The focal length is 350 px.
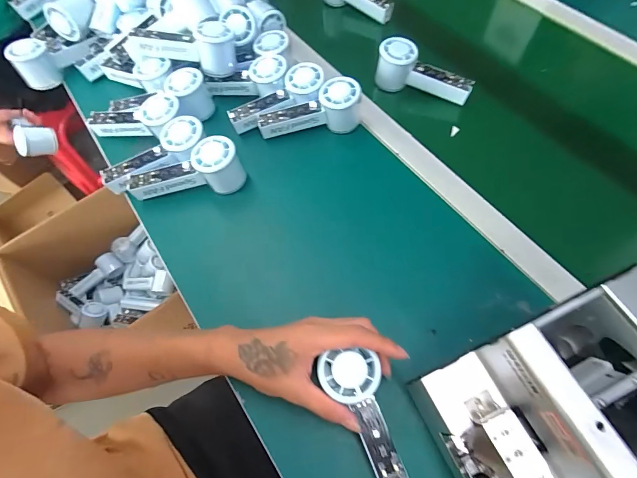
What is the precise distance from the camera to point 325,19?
718 millimetres

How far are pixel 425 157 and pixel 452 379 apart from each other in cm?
31.3

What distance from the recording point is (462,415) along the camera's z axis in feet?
0.918

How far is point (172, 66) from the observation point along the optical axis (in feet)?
1.744

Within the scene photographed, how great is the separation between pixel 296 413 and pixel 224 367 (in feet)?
0.308

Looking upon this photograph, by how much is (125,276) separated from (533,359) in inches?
40.95

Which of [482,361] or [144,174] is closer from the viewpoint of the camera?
[482,361]

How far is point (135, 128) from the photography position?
1.673ft

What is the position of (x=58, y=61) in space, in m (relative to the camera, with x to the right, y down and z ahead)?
(-0.445, -0.304, 0.590)

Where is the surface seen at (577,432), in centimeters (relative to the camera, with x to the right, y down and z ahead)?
(16.3, 12.2, 21.7)

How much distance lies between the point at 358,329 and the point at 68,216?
0.924 metres

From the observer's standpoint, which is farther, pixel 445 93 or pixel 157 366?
pixel 445 93

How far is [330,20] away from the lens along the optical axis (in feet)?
2.355

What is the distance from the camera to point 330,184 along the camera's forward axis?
521mm

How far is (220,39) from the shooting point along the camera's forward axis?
0.487 metres

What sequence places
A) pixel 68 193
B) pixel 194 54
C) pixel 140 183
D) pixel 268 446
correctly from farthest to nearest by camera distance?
pixel 68 193 → pixel 194 54 → pixel 140 183 → pixel 268 446

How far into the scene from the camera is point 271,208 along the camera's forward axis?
1.694 feet

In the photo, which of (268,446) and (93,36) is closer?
(268,446)

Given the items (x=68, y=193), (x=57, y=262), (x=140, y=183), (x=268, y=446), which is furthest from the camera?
(x=68, y=193)

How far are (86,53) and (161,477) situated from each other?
0.666 m

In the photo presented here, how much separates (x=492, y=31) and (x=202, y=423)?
100.8 centimetres

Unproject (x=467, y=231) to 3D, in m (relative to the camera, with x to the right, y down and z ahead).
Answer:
(0.194, -0.010, 0.450)

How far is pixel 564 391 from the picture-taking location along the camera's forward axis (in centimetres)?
22.5
